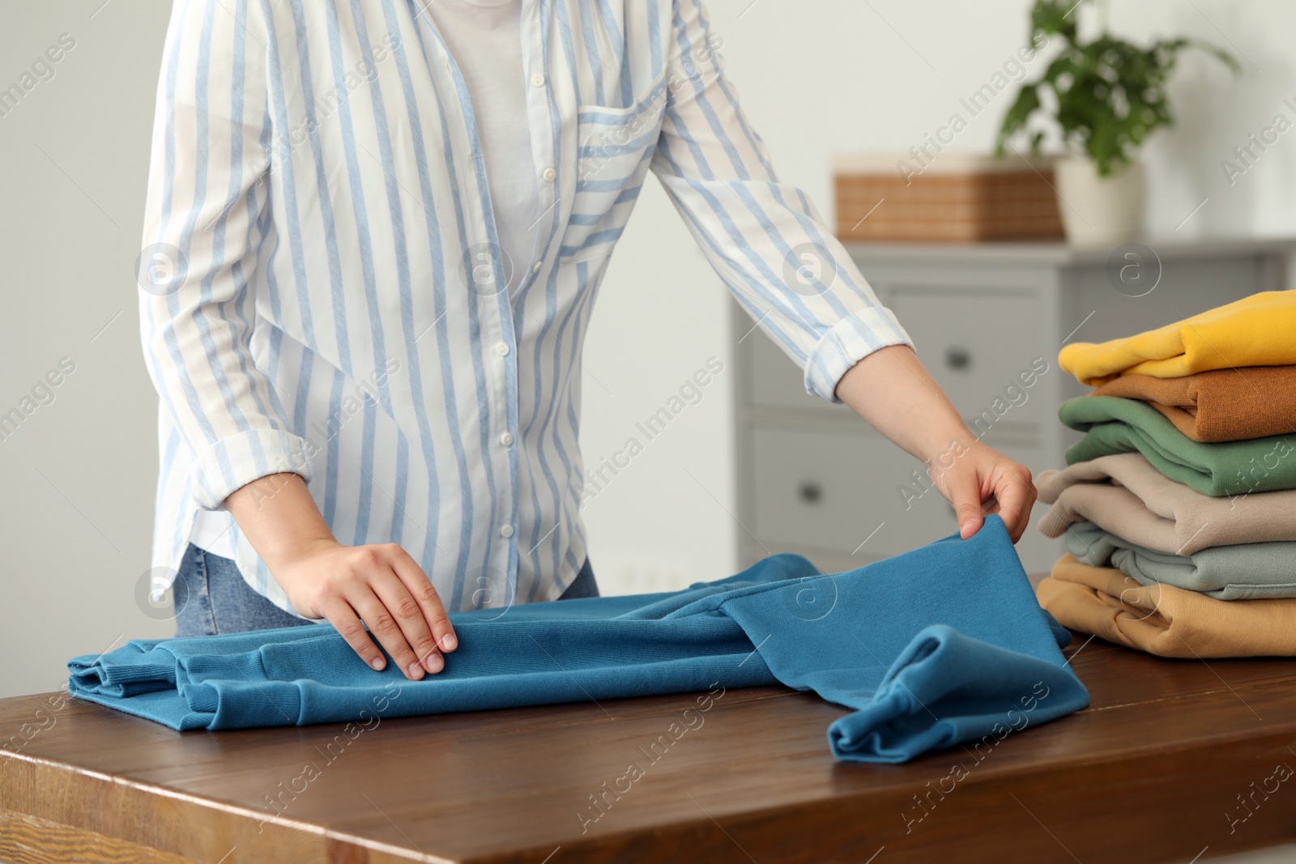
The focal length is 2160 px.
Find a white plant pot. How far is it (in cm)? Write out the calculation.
Position in the image: (1099, 202)
Edges: (1054, 175), (1142, 228)
Span in pixels = √((1142 − 1054)² + (228 − 175)²) = 103 px
Real span ≈ 13.7 cm
Distance = focal length × real span ÷ span in pixels = 2160 × 13.7 ÷ 103 = 287.3 cm
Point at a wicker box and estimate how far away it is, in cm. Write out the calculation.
Position in the image: (945, 198)
Edges: (836, 196), (1056, 201)
Span in pixels = √((1056 − 836)² + (201 − 196)²) = 220 px
Real span ≈ 30.2 cm
Distance = focal length × real span ÷ span in pixels = 2160 × 30.2 ÷ 220 = 296.5 cm
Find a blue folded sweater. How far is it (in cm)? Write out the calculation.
Position in the image: (690, 640)
Edges: (75, 679), (1063, 632)
Span in pixels = √((1063 − 75)² + (679 − 632)²) = 989 px
Real span ≈ 67.2 cm
Distance = focal length × real span ÷ span in pixels = 2160 × 67.2 ÷ 989 = 146.8 cm
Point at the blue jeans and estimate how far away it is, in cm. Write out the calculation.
Position in the image: (246, 609)
Edges: (176, 602), (596, 589)
Span in pixels = √((596 − 176)² + (602 − 589)²) = 420 px
Real span ≈ 33.4 cm
Distance = focal length × real span ÷ span in pixels = 2160 × 33.4 ÷ 420 = 171.8 cm
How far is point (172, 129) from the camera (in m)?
1.603
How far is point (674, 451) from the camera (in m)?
3.749
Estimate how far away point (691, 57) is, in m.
1.797
